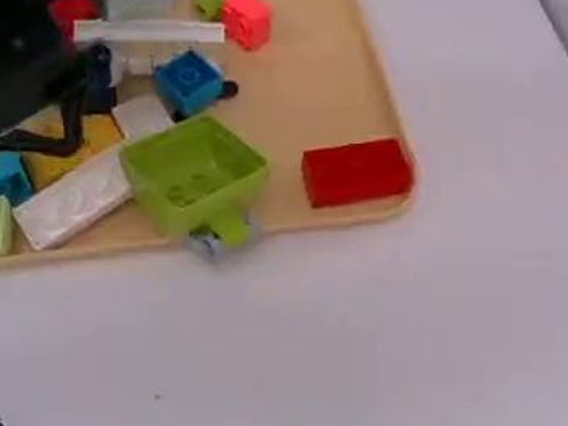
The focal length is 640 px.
Please tell me the depth of the wooden tray at pixel x=354, y=41 as seen from the camera. Use a full sentence. Answer: The camera sees the wooden tray at pixel x=354, y=41 at a depth of 486mm.
Please tell me the depth of the red brick at pixel x=357, y=173 as seen from the camera. Use a full sentence. Answer: The camera sees the red brick at pixel x=357, y=173 at a depth of 397mm.
Please tell me the depth of pixel x=116, y=378 as seen from the camera. Use a full sentence. Answer: The camera sees pixel x=116, y=378 at a depth of 345mm.
Please tell me the depth of pixel x=483, y=57 as seen from the camera. Use a full sentence. Answer: The camera sees pixel x=483, y=57 at a depth of 497mm.
Please tell me the depth of pixel x=97, y=36 as seen from the camera. Use a full sentence. Answer: The camera sees pixel x=97, y=36 at a depth of 414mm.
Please tell me the depth of pixel x=167, y=405 as seen from the camera. Use a full sentence. Answer: The camera sees pixel x=167, y=405 at a depth of 340mm.
How far would I have to move to get from the red brick at pixel x=357, y=173 to pixel x=246, y=149 in a straight line? Use a full sentence. Answer: distance from the red brick at pixel x=357, y=173 to pixel x=246, y=149 is roughly 75mm
